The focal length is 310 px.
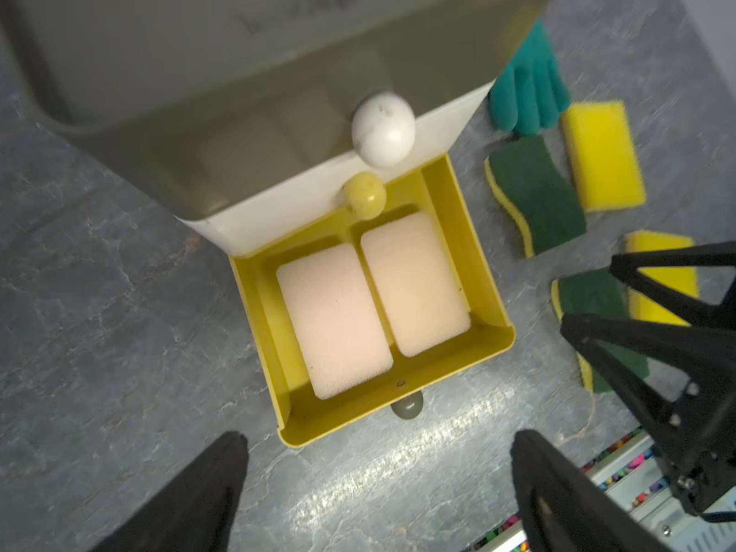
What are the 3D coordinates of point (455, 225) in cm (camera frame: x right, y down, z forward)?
(8.1, -4.4, 28.4)

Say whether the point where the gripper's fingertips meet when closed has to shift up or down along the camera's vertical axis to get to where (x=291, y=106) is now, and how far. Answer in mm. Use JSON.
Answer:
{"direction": "up", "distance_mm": 106}

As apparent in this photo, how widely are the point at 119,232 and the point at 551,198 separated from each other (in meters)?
0.421

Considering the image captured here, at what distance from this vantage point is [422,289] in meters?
0.285

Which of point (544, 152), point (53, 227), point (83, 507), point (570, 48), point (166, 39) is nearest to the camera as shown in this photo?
point (166, 39)

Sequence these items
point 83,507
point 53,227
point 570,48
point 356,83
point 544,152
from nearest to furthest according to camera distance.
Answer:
point 356,83, point 83,507, point 53,227, point 544,152, point 570,48

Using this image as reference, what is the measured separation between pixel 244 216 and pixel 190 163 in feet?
0.188

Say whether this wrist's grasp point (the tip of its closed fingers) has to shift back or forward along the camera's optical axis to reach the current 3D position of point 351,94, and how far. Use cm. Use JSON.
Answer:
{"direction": "forward", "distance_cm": 2.4}

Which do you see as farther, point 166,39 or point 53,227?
point 53,227

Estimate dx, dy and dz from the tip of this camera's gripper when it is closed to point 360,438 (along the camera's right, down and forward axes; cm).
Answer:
(-0.8, 9.1, 19.1)

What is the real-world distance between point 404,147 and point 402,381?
0.201 metres

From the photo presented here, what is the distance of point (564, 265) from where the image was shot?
339 millimetres

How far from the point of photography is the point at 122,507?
253mm

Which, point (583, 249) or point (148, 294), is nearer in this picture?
point (148, 294)

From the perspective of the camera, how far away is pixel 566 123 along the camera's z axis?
1.141 ft

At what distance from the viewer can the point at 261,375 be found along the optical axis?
28.2 cm

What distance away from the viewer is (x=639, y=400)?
152 mm

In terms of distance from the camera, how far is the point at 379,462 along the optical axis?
0.286 meters

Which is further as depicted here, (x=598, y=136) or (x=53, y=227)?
(x=598, y=136)

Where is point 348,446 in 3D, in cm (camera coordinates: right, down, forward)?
(-1.7, 14.6, 28.4)

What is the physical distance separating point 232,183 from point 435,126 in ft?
0.396

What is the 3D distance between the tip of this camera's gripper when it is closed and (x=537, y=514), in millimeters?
45

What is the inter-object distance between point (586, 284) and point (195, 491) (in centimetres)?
35.8

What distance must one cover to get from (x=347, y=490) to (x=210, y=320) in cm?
18.9

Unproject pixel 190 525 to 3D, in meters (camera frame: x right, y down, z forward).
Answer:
(-0.043, 0.057, 0.076)

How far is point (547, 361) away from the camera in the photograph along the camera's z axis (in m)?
0.320

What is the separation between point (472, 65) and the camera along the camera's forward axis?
5.51 inches
